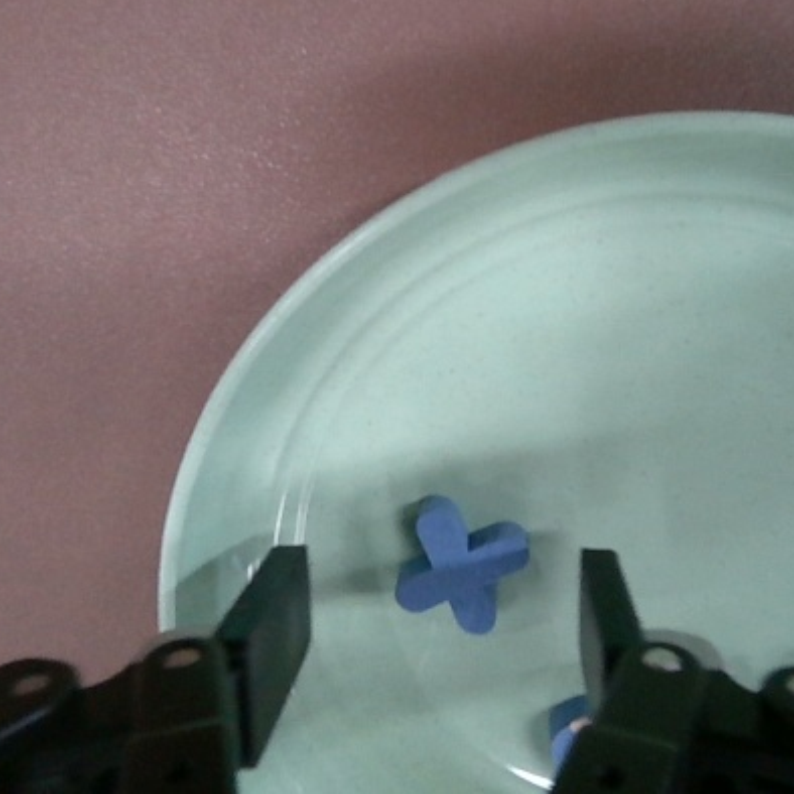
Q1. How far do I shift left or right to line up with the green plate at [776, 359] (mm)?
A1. 69 mm to the right to line up with the green plate at [776, 359].

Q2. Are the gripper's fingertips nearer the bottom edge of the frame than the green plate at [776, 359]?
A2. Yes.

